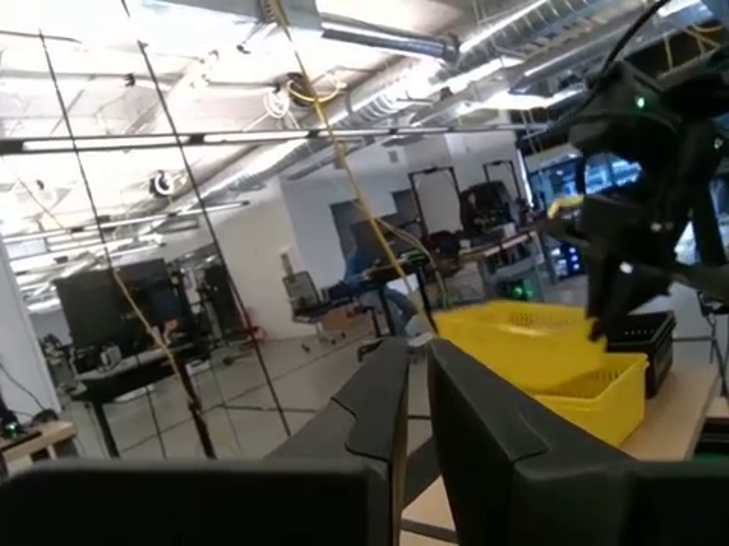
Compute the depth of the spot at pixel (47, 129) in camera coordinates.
3895 mm
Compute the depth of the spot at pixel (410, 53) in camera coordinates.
4102 mm
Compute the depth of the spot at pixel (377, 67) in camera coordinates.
4813 mm
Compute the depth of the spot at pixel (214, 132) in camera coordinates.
4655 mm
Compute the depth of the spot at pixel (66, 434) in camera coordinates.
2252 mm
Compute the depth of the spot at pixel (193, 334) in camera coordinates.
2839 mm
